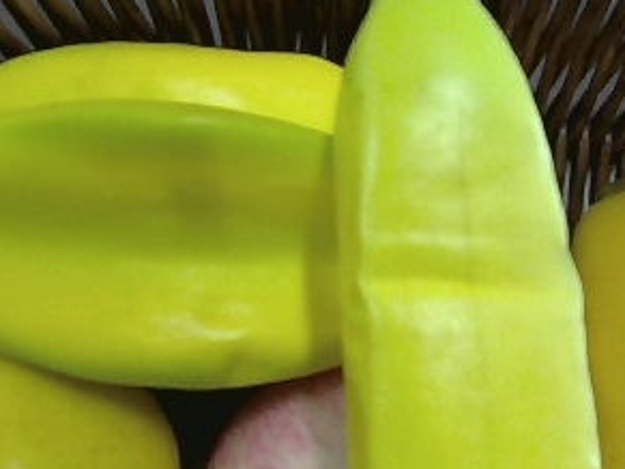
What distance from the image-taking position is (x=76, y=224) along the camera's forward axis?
0.172 metres

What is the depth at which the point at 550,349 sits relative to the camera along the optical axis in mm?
138

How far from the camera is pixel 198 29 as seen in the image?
21.4 cm

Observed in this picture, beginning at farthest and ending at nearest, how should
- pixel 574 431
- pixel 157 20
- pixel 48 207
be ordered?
pixel 157 20
pixel 48 207
pixel 574 431

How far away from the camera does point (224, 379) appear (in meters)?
0.175

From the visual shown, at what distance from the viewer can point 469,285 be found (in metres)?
0.140

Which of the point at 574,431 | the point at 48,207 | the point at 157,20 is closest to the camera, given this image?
the point at 574,431

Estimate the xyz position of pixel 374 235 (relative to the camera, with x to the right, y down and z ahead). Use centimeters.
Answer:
(0.9, 0.0, 14.3)

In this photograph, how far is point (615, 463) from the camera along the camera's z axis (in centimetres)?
15.3

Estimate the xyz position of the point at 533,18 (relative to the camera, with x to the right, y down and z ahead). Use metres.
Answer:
(0.047, -0.046, 0.212)

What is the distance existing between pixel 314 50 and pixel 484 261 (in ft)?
0.311

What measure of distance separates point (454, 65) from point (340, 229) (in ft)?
0.097

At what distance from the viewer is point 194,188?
0.557 ft

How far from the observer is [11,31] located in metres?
0.205

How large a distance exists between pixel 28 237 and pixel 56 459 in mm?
38

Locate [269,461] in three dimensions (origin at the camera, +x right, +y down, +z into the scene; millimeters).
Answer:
(-7, 40, 173)

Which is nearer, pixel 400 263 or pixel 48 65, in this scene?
pixel 400 263

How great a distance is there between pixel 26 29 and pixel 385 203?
3.86 inches

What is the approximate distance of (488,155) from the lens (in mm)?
144

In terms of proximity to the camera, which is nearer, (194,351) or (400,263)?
(400,263)

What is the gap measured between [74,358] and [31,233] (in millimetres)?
23

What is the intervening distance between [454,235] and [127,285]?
6.1cm

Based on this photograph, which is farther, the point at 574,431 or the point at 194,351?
the point at 194,351
